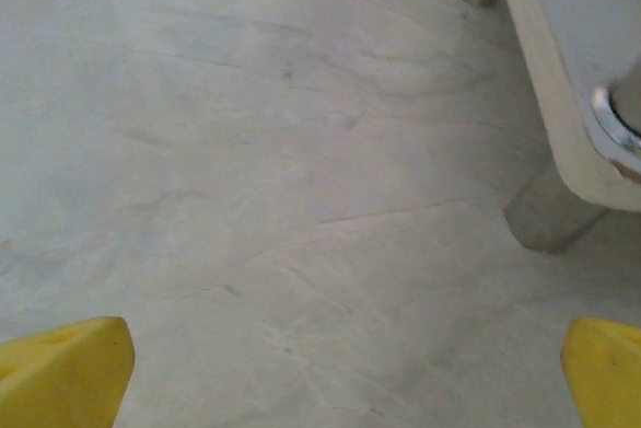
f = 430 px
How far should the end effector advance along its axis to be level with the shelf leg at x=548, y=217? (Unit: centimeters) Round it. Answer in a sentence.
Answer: The forward offset of the shelf leg at x=548, y=217 from the gripper's fingertips along the approach axis is 6 centimeters.
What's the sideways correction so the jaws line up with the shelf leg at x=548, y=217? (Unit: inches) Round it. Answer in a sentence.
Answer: Compared with the fingertips, the shelf leg at x=548, y=217 sits off to the side by 3 inches to the right.
